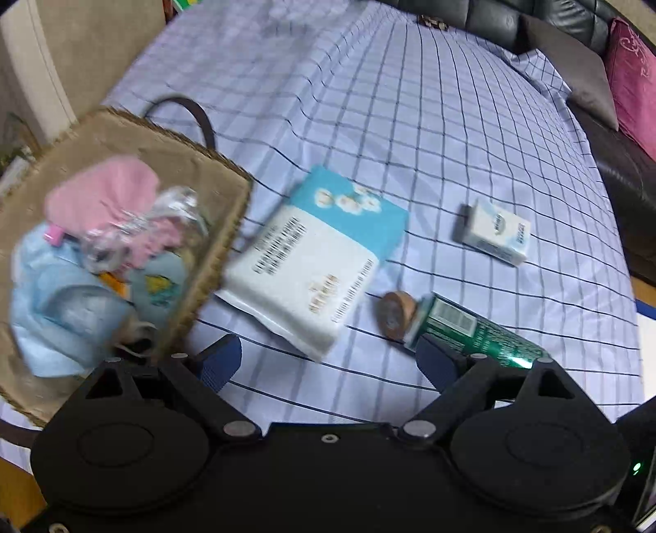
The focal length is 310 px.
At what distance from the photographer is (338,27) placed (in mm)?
405

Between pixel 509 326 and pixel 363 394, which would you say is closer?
pixel 363 394

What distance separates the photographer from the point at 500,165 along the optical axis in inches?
14.07

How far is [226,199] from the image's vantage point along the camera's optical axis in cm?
23.5

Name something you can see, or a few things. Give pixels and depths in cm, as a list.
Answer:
- green can [472, 332]: 22.7 cm
- woven basket [222, 230]: 20.3 cm
- small tissue packet [496, 234]: 29.0 cm
- pink cloth [107, 193]: 14.8 cm
- checked bedsheet [410, 135]: 35.9 cm

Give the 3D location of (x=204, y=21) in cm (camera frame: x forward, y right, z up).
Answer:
(46.8, -27.8, 54.0)

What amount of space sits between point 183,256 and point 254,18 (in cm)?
58.9

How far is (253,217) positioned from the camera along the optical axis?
11.53 inches

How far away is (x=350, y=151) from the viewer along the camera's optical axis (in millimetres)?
342

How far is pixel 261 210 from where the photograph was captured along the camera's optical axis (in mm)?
298

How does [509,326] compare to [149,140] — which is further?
[509,326]

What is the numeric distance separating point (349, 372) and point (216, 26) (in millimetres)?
689

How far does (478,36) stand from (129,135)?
1140 mm

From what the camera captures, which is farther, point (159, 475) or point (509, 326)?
point (509, 326)

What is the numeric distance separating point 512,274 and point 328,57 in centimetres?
37.9

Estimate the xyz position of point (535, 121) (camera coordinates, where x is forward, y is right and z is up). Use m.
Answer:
(0.438, 0.389, 0.277)

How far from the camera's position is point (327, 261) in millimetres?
233

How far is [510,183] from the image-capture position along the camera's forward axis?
346 mm
